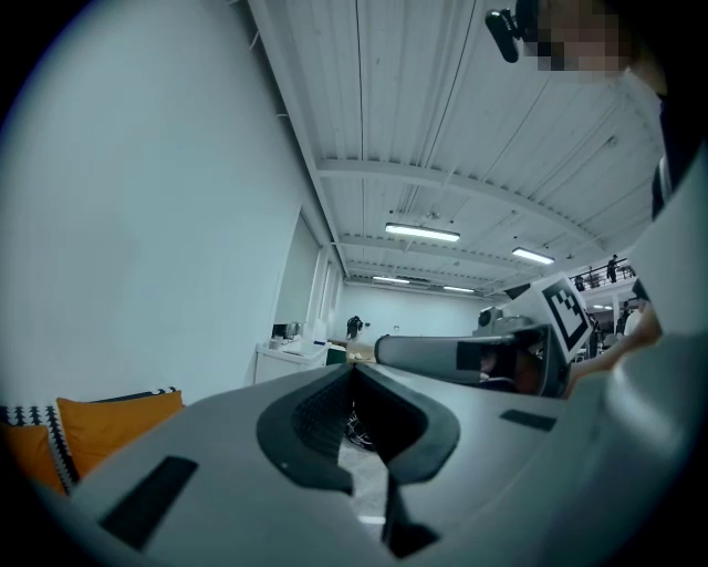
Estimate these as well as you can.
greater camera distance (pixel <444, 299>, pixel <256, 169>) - Pixel <444, 299>.
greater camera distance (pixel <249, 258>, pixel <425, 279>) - Pixel <425, 279>.
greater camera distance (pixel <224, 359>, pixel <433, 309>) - Pixel <433, 309>.
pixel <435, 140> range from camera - 1.20 m.
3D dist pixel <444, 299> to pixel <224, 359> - 5.19 m.
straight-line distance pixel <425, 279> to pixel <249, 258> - 4.35 m.
